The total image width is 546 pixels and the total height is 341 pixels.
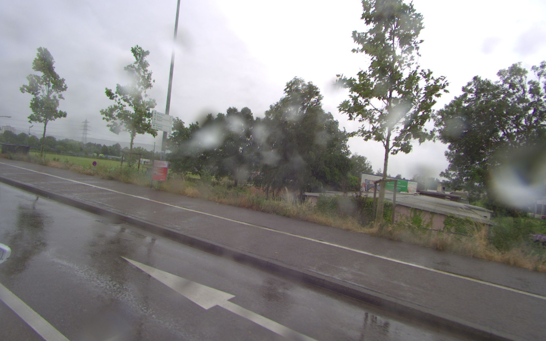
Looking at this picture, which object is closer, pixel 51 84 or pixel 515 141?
pixel 51 84

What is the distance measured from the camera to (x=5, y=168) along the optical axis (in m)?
14.2

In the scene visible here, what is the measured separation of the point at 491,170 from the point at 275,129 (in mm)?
23142

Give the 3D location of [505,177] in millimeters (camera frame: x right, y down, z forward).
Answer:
(22314, -47, 27120)

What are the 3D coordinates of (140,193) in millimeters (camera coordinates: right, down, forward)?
(-5175, 573, 10883)

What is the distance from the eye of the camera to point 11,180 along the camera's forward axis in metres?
10.6

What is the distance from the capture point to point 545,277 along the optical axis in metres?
5.57

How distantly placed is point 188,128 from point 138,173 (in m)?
38.8

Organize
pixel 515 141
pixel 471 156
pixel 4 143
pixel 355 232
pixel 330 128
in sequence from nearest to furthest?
1. pixel 355 232
2. pixel 4 143
3. pixel 515 141
4. pixel 471 156
5. pixel 330 128

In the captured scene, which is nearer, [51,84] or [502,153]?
[51,84]

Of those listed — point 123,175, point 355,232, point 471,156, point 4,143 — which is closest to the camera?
point 355,232

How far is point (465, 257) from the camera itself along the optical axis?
21.4 feet

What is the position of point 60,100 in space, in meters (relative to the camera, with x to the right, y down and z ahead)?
(-17.48, -6.11, 22.99)

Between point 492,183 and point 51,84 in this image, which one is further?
point 492,183

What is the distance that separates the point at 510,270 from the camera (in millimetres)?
5918

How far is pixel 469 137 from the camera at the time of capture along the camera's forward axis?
27.4m

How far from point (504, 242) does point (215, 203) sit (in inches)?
362

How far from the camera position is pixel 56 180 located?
11.9 metres

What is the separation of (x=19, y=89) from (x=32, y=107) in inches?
52.3

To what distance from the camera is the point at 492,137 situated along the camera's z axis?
2563 cm

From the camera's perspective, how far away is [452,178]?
2966 centimetres

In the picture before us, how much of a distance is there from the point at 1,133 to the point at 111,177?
61.5ft

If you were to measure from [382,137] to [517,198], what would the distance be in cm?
2613
